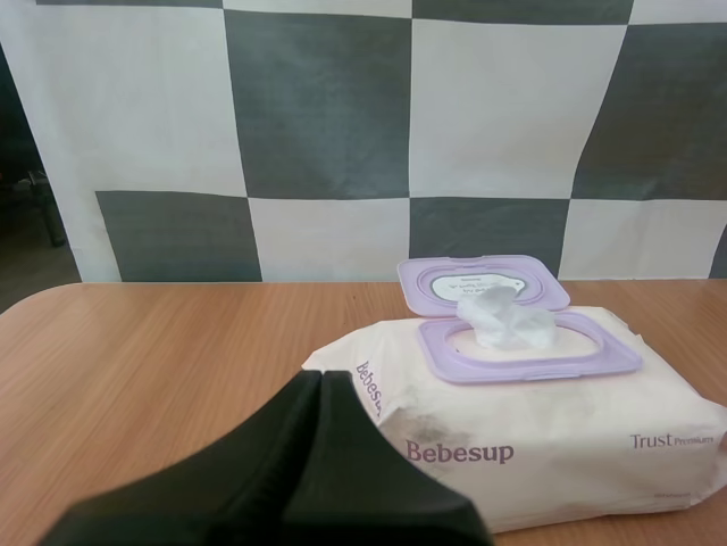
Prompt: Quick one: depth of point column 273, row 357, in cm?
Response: The camera is separated from point column 273, row 357 by 34.1 centimeters.

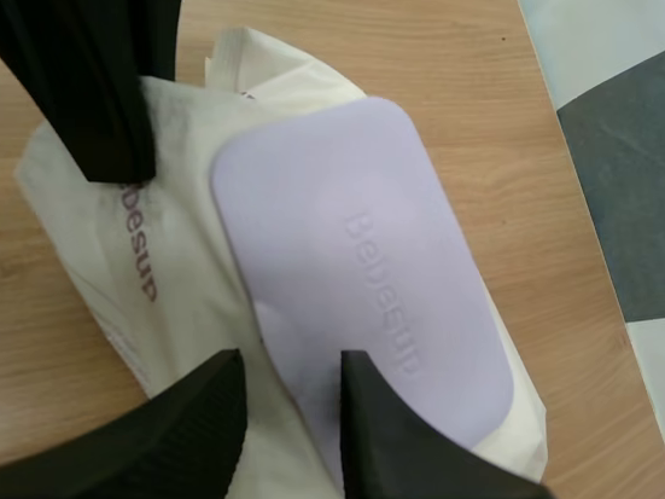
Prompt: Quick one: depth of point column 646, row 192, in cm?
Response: The camera is separated from point column 646, row 192 by 29.0 centimeters.

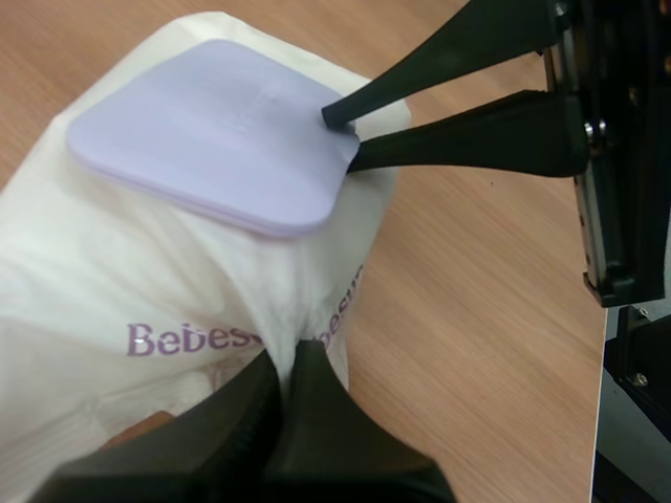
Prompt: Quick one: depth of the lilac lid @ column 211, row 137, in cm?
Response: The camera is separated from the lilac lid @ column 211, row 137 by 12.4 centimeters.

